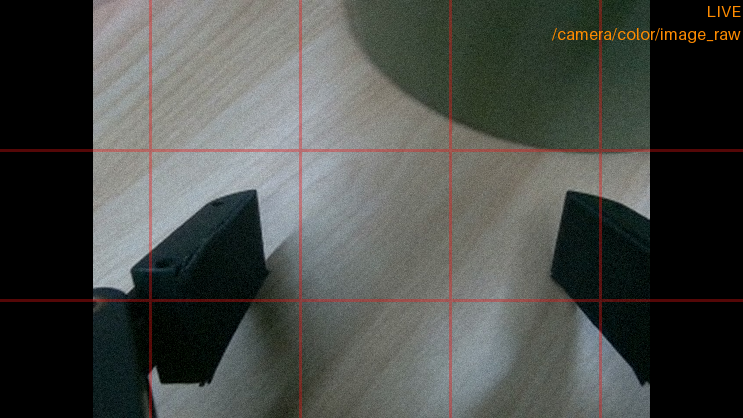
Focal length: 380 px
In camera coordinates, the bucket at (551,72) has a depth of ten centimetres.
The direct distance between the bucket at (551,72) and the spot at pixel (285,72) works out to nine centimetres.
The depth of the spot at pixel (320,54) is fourteen centimetres.
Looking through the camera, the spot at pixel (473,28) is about ten centimetres away.
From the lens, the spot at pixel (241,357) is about nine centimetres away.
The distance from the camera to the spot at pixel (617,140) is eleven centimetres.
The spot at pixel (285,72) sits thirteen centimetres from the camera.
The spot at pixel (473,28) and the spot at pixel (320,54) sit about six centimetres from each other.
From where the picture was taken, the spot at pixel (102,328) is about five centimetres away.
